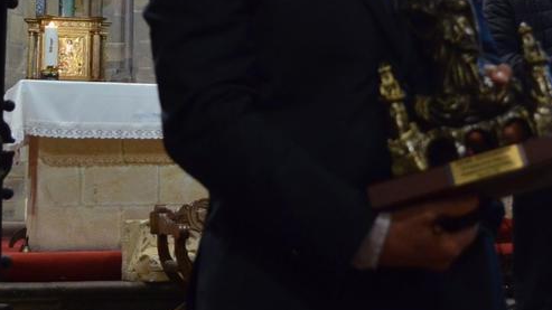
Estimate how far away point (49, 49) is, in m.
7.66
